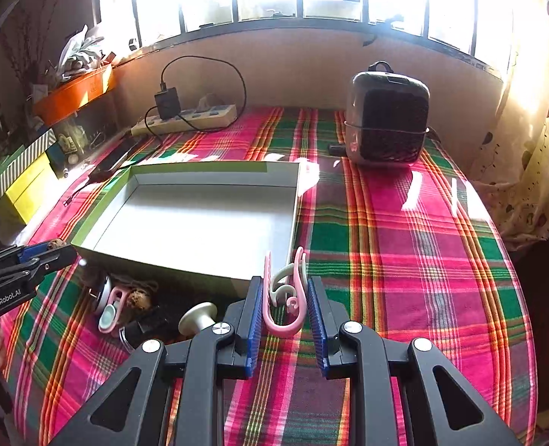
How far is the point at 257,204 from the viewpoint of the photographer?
25.4cm

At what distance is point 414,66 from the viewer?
13.73 inches

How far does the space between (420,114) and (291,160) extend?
0.19 meters

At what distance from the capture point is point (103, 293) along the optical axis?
0.15 metres

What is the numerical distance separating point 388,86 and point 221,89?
0.40m

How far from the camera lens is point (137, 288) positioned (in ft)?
0.53

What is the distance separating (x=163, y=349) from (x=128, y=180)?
0.970 ft

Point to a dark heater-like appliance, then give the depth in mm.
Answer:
[389, 120], 238 mm

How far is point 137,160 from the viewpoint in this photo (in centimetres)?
37.0

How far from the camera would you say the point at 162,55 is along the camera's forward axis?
422 millimetres

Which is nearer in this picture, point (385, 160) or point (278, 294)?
point (278, 294)

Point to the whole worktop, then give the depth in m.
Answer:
[417,236], 0.210 m

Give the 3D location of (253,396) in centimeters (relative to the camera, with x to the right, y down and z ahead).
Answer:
(-1.6, 11.8, 12.6)

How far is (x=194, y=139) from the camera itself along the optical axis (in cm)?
39.9

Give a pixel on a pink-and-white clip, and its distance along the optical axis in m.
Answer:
[285,293], 0.118 m

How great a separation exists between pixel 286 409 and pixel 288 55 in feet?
1.85

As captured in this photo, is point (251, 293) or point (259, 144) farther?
point (259, 144)

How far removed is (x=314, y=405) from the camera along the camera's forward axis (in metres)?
0.12

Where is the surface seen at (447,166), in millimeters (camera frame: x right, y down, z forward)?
(294, -98, 307)

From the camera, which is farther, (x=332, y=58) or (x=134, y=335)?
(x=332, y=58)
